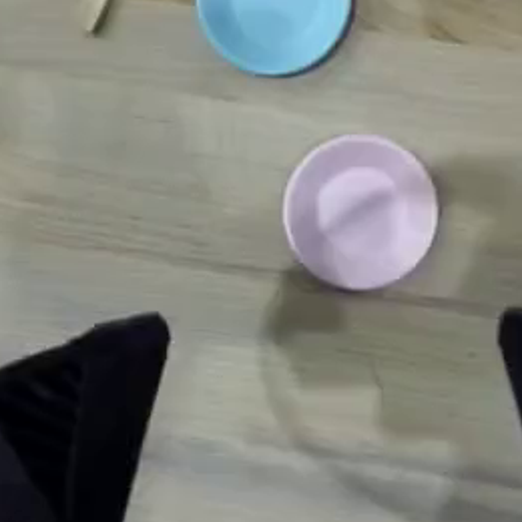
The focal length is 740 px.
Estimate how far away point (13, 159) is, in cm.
39.8
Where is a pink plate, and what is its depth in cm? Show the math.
Position in the image: (362, 205)
Endpoints: (306, 266), (415, 156)
Apparent size = sqrt((415 - 306)^2 + (266 - 156)^2) = 155 px
Actual size: about 7.8 cm
Distance = focal length * actual size / apparent size = 740 * 7.8 / 155 = 37.2 cm
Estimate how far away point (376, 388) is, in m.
0.39
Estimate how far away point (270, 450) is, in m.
0.40
